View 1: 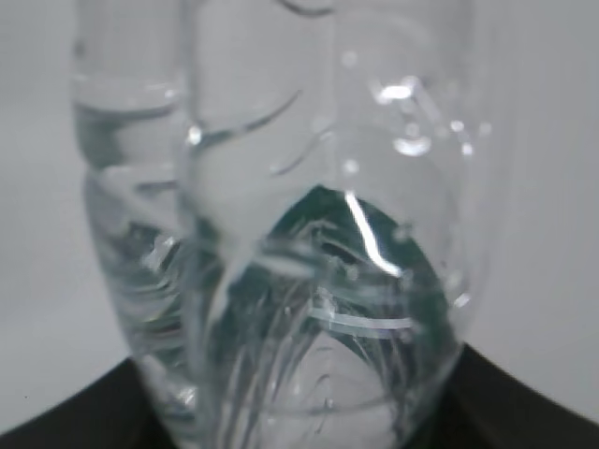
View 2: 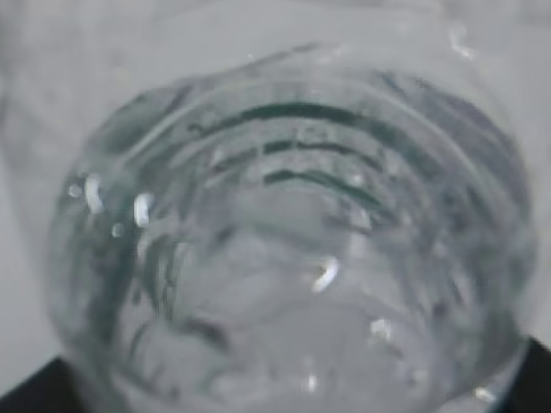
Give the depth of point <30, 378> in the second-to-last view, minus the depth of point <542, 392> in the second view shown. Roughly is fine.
18 cm.
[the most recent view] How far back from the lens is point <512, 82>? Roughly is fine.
37 cm.
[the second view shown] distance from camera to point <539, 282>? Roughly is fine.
26 cm.
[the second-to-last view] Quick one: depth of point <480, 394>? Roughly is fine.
7 cm.
